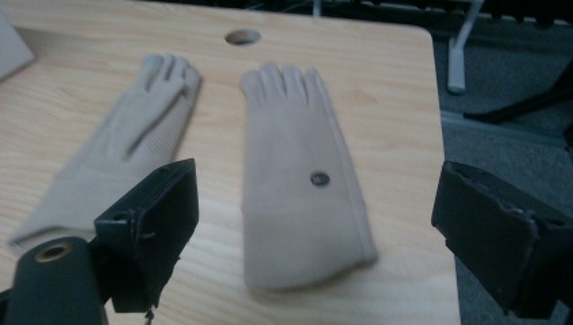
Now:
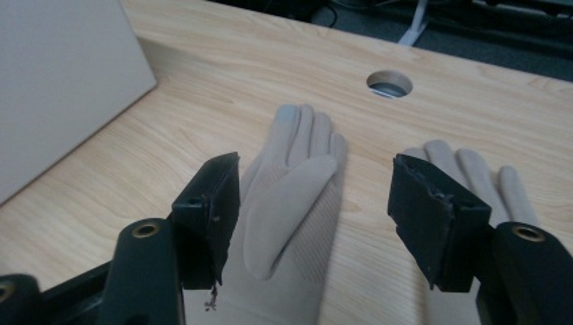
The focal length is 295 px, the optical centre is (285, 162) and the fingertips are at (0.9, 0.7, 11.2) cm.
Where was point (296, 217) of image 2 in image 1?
[149, 118]
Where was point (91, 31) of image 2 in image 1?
out of view
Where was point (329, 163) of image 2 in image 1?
[178, 82]
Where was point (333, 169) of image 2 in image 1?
[181, 86]
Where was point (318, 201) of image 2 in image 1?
[170, 109]
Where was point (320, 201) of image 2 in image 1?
[173, 109]
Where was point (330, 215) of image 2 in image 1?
[182, 119]
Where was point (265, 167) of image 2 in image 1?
[129, 95]
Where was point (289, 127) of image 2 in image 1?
[152, 68]
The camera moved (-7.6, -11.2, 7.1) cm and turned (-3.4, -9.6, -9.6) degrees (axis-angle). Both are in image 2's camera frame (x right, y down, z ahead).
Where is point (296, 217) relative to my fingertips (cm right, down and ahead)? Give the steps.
Same point in image 1: (149, 118)
Lens distortion: small
Corrected for the turn = (149, 118) rotated by (3.4, 9.6, 9.6) degrees = (214, 86)
Parallax in y = 86 - 217 = -131 px
Pixels from centre = 86 - 162 = -76 px
Depth = (focal length * move down - pixels from centre * move ahead) / parallax = (295 * (-11.2) - (-76) * 7.1) / (-131) = (-3304 - (-539.6)) / (-131) = -2764.4 / (-131) = 21.1 cm
Right of the camera = (x - centre x) * depth / focal length = (296 - 285) * 21.1 / 295 = 0.8 cm
Down from the camera = (y - centre y) * depth / focal length = (217 - 162) * 21.1 / 295 = 3.9 cm
From the fingertips = (right, down, depth) - fingertips = (0.8, 3.9, 21.1) - (0.9, 0.7, 11.2) = (-0.1, 3.2, 9.9) cm
Between the fingers? no
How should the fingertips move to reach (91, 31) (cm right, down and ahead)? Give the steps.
Same point in image 1: out of view, so can't triangulate
Depth ~ 25.7 cm
Right of the camera ~ -17.2 cm
Down from the camera ~ -11.5 cm
From the fingertips = (right, down, depth) - fingertips = (-17.2, -11.5, 25.7) - (0.9, 0.7, 11.2) = (-18.1, -12.2, 14.5) cm
Between the fingers? no
